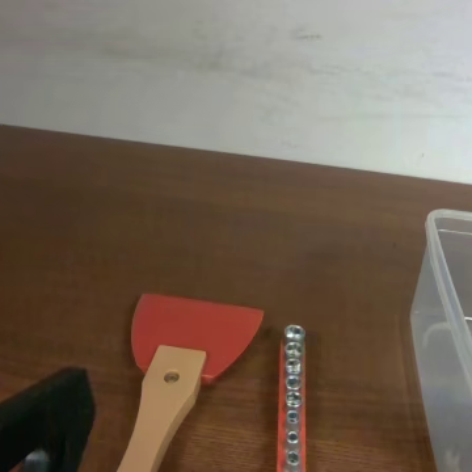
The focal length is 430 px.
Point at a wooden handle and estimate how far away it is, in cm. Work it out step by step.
Location: (172, 378)
Edges: (139, 405), (183, 417)
Apparent size = √((183 − 139)² + (417 − 405)²) = 46 px
True size ≈ 2.8 cm
Distance from the camera = focal length × true size / apparent size = 430 × 2.8 / 46 = 26.2 cm
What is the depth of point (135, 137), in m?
0.62
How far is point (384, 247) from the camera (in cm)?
46.1
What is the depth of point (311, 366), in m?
0.31
